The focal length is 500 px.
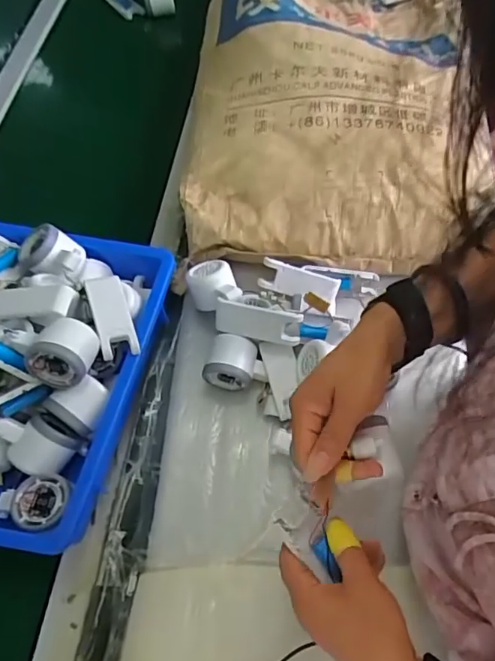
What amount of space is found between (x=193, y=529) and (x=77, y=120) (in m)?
1.424

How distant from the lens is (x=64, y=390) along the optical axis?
558 millimetres

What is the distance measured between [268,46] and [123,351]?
487 mm

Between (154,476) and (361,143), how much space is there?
48.5 centimetres

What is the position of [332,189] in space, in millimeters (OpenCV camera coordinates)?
(111, -176, 643)

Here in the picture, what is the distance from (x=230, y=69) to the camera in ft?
2.467

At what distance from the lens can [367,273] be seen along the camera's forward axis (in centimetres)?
65.4

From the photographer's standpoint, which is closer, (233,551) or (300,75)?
(233,551)

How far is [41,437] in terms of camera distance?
0.551 metres

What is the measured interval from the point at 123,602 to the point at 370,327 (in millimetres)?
383

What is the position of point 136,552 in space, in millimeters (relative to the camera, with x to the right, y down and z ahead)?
(-115, 237, 539)

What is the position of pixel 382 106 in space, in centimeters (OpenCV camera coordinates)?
(18.4, -29.8, 67.7)

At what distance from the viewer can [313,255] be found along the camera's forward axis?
0.663m

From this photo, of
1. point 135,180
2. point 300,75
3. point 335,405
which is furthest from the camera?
point 135,180

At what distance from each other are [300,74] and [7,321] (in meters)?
0.499

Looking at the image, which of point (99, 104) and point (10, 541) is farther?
point (99, 104)

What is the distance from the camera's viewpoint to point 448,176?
2.126 ft

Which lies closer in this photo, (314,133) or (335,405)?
(335,405)

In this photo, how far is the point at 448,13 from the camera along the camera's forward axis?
94.0 cm

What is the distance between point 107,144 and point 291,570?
1582 mm

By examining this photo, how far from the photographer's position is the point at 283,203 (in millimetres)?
637

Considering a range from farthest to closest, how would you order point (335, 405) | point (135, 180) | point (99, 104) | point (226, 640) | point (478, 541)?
point (135, 180) > point (99, 104) > point (226, 640) > point (335, 405) > point (478, 541)

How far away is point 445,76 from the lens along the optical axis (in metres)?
0.743
